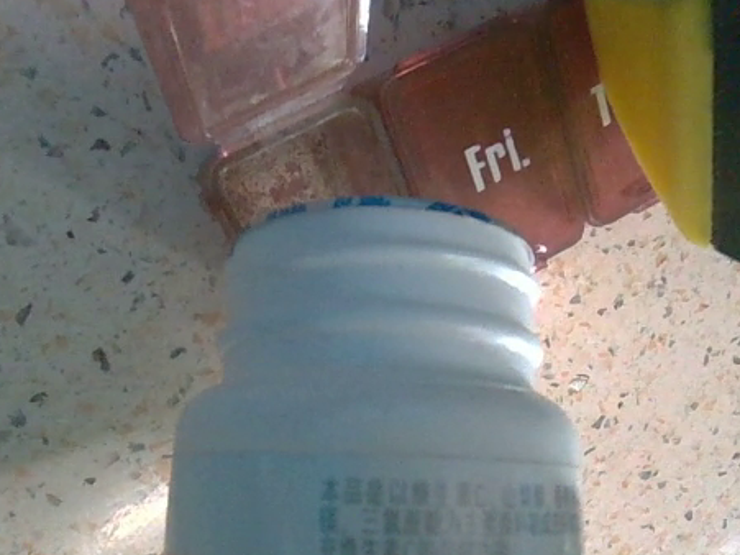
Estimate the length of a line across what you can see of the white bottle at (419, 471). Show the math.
Real size: about 4.2 cm
Opposite edges: (173, 471), (578, 471)
Apparent size = 578 - 173 = 405 px
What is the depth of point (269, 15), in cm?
7.2
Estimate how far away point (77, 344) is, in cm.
10.8
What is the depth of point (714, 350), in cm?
16.3
